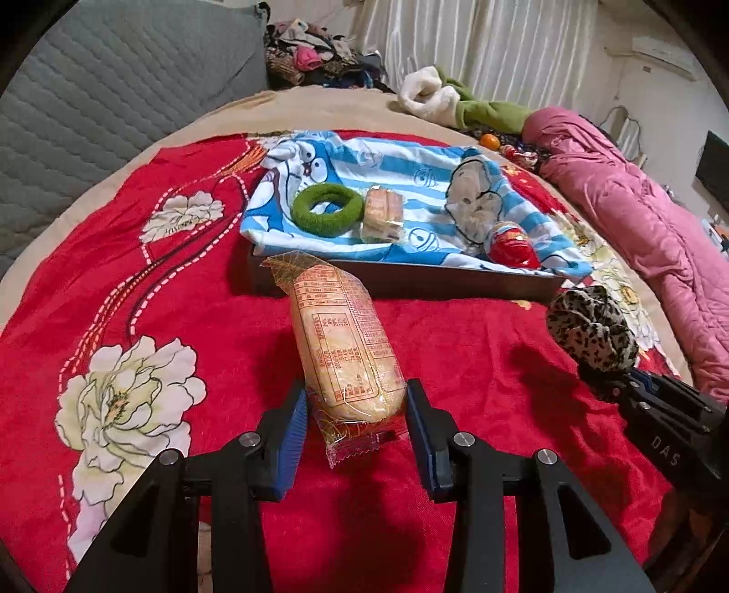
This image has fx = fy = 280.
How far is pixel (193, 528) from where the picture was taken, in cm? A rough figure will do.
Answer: About 5 centimeters.
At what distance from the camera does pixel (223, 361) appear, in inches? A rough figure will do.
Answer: I'd say 6 inches.
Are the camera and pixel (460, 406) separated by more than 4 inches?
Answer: Yes
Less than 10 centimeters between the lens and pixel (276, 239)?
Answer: No
